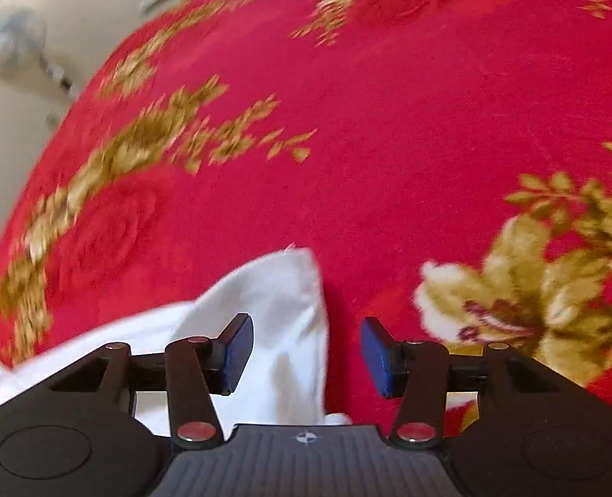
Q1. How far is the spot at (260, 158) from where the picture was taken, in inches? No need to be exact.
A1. 13 in.

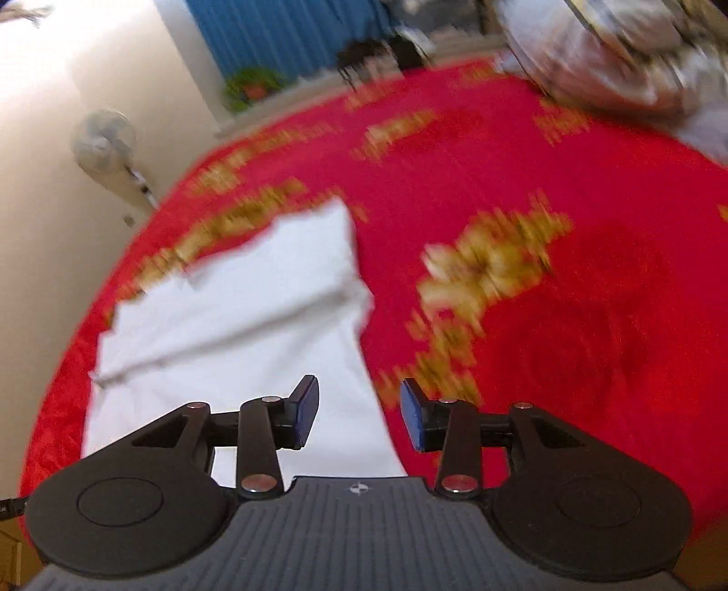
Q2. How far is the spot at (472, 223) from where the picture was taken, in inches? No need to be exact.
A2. 16 in.

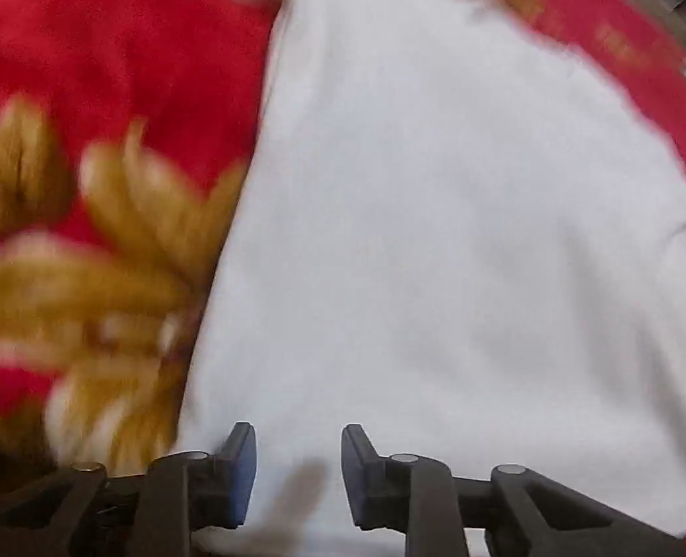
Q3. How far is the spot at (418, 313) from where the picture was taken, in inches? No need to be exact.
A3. 8 in.

